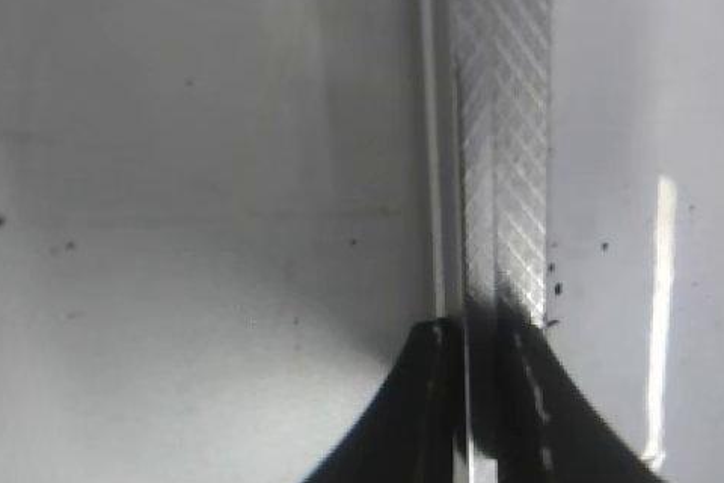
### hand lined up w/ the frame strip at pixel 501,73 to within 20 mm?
No

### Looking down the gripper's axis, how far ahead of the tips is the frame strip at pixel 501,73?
0.5 cm

